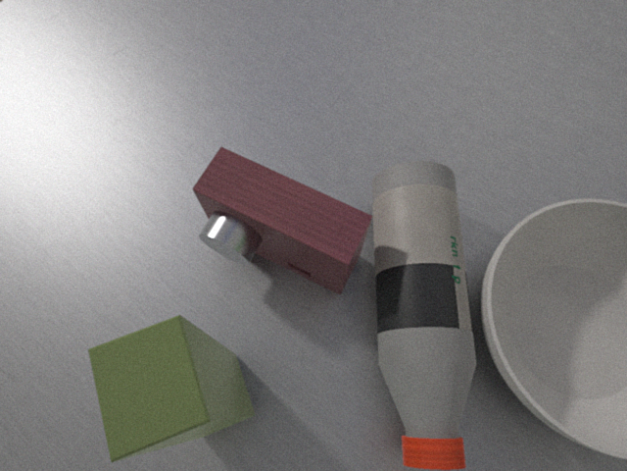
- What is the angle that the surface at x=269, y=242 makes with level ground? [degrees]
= 90
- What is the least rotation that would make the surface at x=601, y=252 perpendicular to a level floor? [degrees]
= 49
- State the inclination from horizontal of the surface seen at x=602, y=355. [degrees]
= 0
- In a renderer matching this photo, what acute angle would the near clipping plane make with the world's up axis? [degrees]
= 69
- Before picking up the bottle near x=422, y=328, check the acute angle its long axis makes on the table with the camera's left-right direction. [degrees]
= 89
